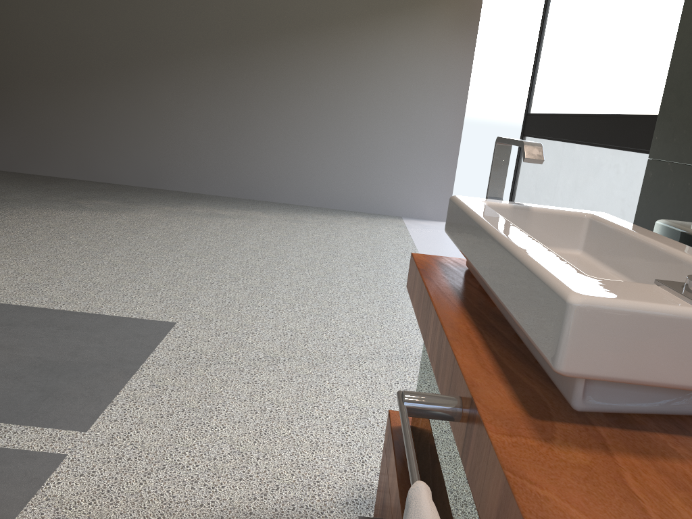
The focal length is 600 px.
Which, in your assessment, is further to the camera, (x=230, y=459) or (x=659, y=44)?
(x=659, y=44)

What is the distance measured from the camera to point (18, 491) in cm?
149

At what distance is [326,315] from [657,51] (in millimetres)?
2340

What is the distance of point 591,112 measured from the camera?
374 centimetres

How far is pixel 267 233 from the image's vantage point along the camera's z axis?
4734mm

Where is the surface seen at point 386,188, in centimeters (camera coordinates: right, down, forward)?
(42, -67, 621)

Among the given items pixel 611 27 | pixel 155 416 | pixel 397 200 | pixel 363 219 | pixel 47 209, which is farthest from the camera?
pixel 397 200

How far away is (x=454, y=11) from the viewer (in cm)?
581

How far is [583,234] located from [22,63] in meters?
6.26

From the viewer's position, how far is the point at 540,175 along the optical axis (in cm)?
415

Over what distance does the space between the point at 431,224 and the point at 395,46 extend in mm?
1786

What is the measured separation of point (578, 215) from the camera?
126 cm

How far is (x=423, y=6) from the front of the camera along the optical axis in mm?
5802

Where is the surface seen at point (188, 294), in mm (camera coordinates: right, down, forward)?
(-807, 213, 3078)

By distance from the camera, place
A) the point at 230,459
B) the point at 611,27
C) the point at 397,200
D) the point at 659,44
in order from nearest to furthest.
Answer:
the point at 230,459
the point at 659,44
the point at 611,27
the point at 397,200

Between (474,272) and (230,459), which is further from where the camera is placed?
(230,459)

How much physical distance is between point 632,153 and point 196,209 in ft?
11.7

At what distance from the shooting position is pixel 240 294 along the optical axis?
3.17m

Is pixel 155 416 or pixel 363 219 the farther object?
pixel 363 219

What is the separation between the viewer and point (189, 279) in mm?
3336

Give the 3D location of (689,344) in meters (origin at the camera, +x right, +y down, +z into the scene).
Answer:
(0.34, 0.09, 0.60)

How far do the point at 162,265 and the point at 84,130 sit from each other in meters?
3.30

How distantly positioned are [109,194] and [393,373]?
4.11 metres
